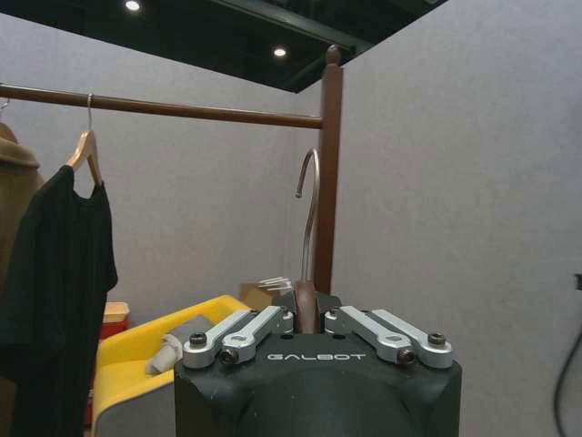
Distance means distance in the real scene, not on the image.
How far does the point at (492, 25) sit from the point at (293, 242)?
1.33 m.

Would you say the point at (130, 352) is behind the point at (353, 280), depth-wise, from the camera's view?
No.

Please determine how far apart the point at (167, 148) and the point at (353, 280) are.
1.14 m.

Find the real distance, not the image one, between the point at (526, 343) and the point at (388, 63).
1.10 m.

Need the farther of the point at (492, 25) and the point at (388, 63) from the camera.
The point at (388, 63).

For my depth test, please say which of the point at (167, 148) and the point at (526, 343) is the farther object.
The point at (167, 148).

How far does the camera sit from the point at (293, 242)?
2.02 m.

